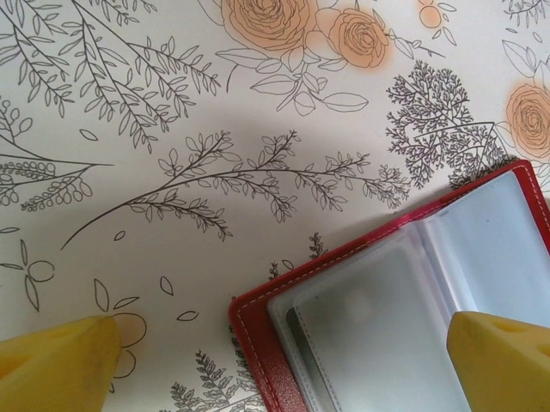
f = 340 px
**Question:** If I'm looking through this camera, how far away is the spot at pixel (456, 174)? Report lengths in inches. A rough figure will do.
**Answer:** 6

**Question:** If I'm looking through this camera, how far away is the spot at pixel (34, 83)? Report lengths in inches. A rough figure will do.
**Answer:** 4

**Question:** If I'm looking through this camera, how far away is the spot at pixel (449, 287)? Report lengths in inches. A rough figure will do.
**Answer:** 5

**Question:** If I'm looking through this camera, how far away is the spot at pixel (2, 172)? Report lengths in inches. A rough figure will do.
**Answer:** 4

**Question:** If I'm looking through this camera, how far away is the spot at pixel (42, 145)? Report lengths in inches. A rough figure will do.
**Answer:** 4

**Question:** If I'm looking through this camera, how far away is the spot at pixel (400, 336)? Report lengths in inches. A rough figure will do.
**Answer:** 5

**Question:** What's the z-distance of the spot at pixel (80, 81) from the camera? Report lengths in inches. A rough figure will do.
**Answer:** 4

**Question:** what is distance between the spot at pixel (449, 287) and the spot at pixel (34, 83)
Report lengths in inches. A rough figure will do.
**Answer:** 7

